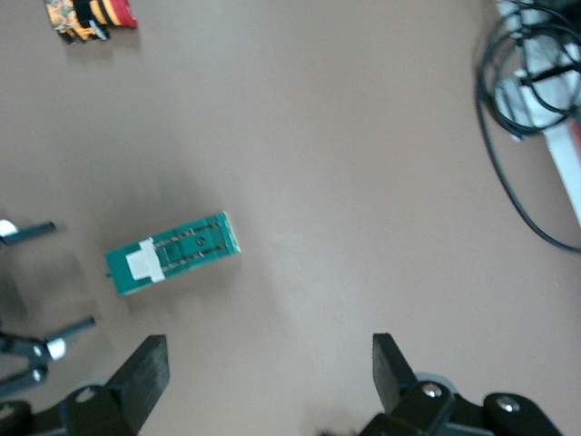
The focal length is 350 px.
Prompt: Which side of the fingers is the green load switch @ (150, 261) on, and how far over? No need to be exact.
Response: 5 inches to the left

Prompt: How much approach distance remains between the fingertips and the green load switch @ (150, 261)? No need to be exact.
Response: about 7 inches

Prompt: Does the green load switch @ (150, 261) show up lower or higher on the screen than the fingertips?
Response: higher

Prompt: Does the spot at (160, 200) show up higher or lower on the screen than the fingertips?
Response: higher

